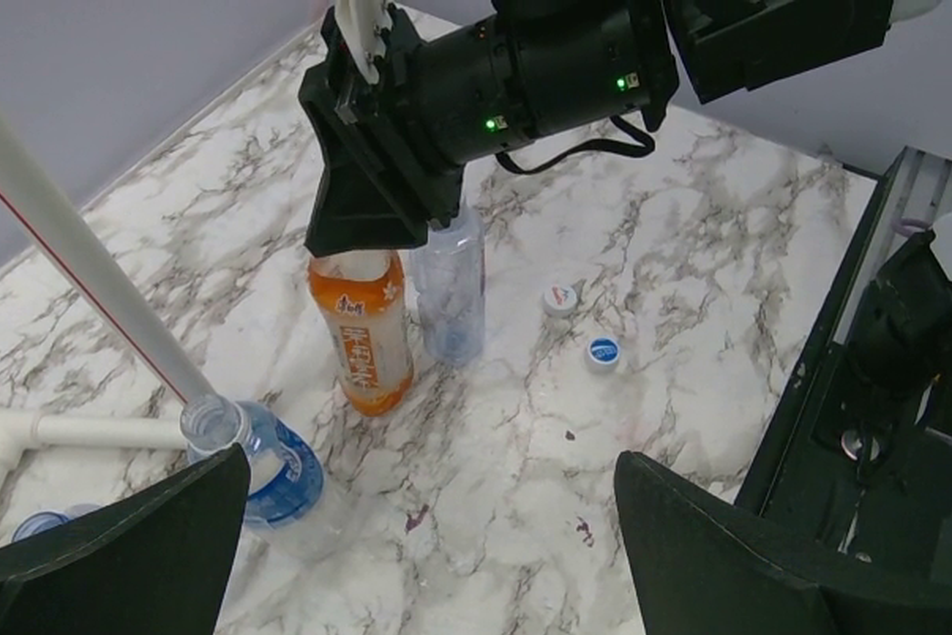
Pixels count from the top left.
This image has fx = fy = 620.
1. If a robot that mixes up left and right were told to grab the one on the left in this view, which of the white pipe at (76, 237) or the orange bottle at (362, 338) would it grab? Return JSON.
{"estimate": "the orange bottle"}
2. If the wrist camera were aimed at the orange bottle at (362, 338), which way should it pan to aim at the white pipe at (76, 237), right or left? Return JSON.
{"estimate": "left"}
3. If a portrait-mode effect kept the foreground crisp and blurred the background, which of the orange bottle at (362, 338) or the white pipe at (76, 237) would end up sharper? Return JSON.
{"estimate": "the white pipe"}
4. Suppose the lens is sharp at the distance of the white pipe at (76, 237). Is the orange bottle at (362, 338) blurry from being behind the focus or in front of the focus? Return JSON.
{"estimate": "behind the focus"}
